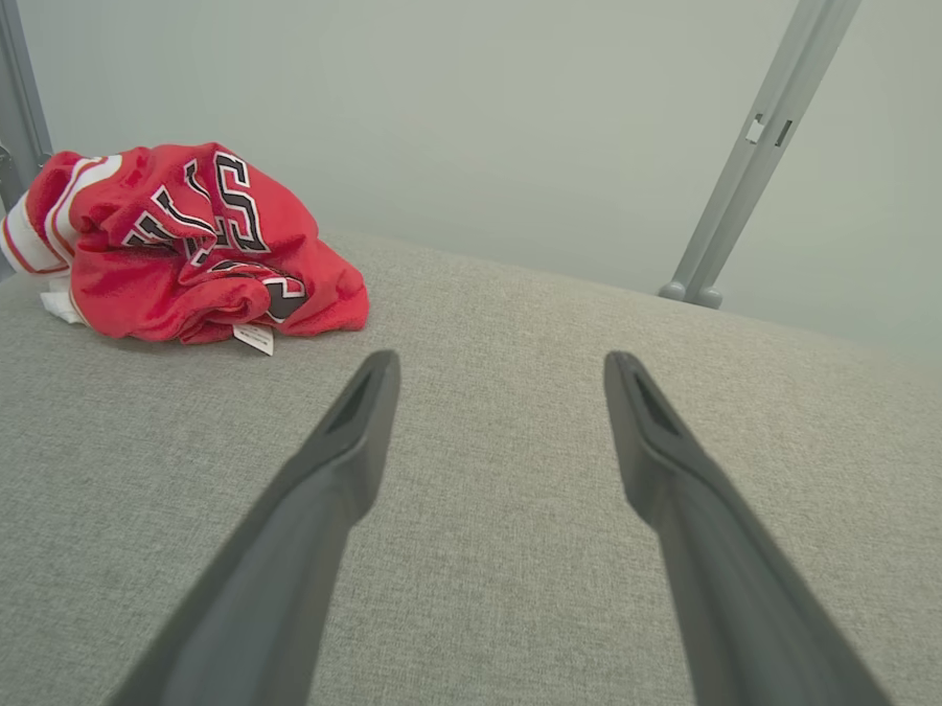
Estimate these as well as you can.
Is the white tag at x=256, y=334's pixel x-coordinate less than half the image width?
[a] yes [b] no
-> [a]
If the photo were rotated a quarter turn counterclockwise, would the red garment at x=181, y=237 end up nearer the top or bottom?
[a] bottom [b] top
-> [a]
